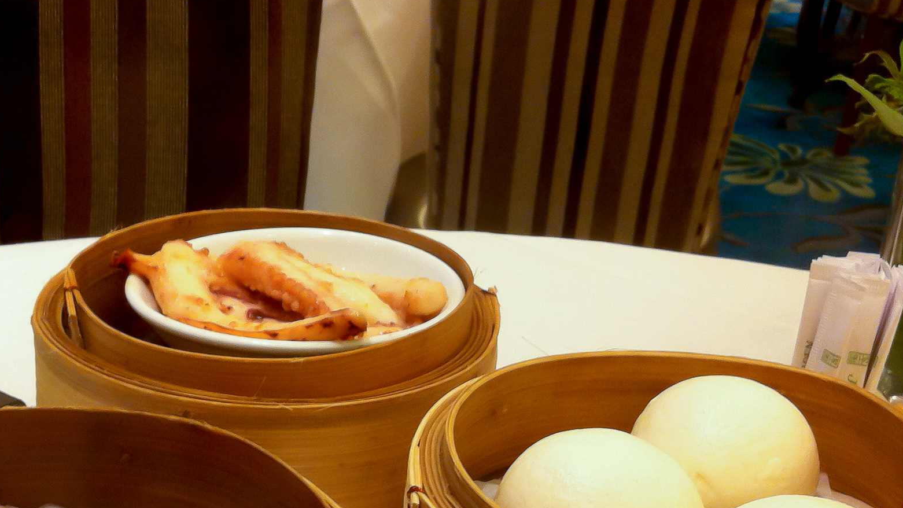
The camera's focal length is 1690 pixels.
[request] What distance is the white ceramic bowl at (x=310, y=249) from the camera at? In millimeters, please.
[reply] 626 millimetres
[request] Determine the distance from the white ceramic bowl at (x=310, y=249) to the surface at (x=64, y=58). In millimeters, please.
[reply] 275 millimetres
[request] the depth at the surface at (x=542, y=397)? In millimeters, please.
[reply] 543 millimetres
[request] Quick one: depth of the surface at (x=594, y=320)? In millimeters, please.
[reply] 689 millimetres
